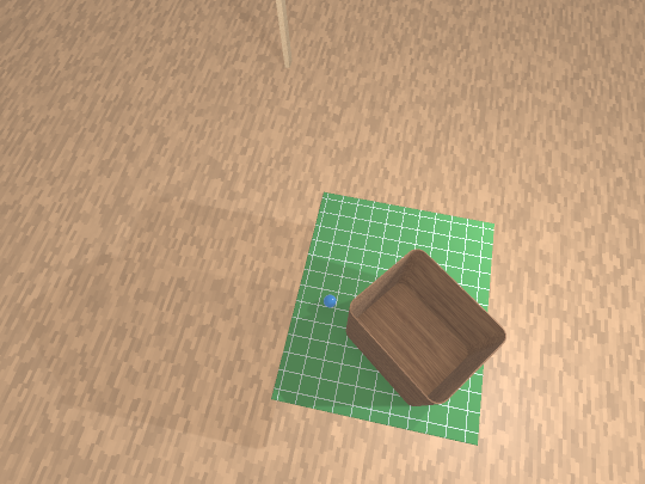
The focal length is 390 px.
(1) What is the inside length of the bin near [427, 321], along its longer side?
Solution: Approximately 30.3 centimetres.
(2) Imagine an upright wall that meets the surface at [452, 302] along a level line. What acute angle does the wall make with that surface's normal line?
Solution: Approximately 90 degrees.
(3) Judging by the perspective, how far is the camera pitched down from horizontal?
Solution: Approximately 65 degrees.
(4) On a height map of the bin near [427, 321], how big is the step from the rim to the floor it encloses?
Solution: Approximately 26.7 centimetres.
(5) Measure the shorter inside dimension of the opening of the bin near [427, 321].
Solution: Approximately 24.4 centimetres.
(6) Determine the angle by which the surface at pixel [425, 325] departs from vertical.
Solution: Approximately 90 degrees.
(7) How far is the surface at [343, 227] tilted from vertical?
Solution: Approximately 90 degrees.
